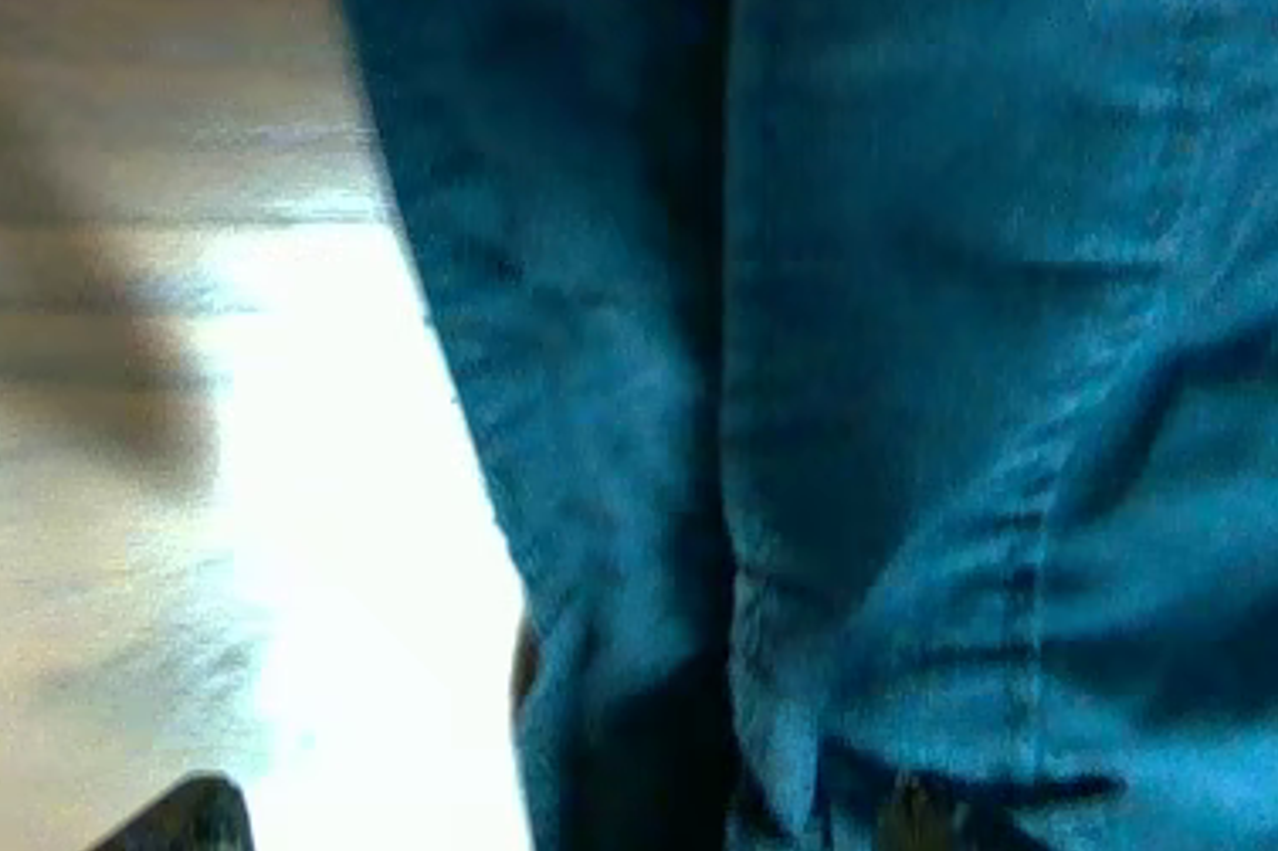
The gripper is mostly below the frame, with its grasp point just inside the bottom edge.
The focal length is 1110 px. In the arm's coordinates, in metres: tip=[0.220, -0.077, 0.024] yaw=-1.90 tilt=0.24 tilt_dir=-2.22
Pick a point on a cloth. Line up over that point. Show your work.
Cloth: pixel (1015, 177)
Going straight down, the gripper lands at: (485, 570)
Offset right in the image ~ 0.053 m
Offset up in the image ~ 0.045 m
Image right, in the arm's axes = (cos(yaw), sin(yaw)) = (cos(-1.90), sin(-1.90)) = (-0.323, -0.946)
Image up, in the arm's axes = (-sin(yaw), cos(yaw)) = (0.946, -0.323)
Move = offset right * image right + offset up * image up = 0.053 * (-0.323, -0.946) + 0.045 * (0.946, -0.323) = (0.025, -0.065) m
Target = tip + move = (0.220, -0.077) + (0.025, -0.065) = (0.245, -0.142) m
Distance to move = sqrt(0.025**2 + (-0.065)**2) = 0.070 m
Lined up before the move (within 0.02 m)? 0.070 >= 0.02, so no
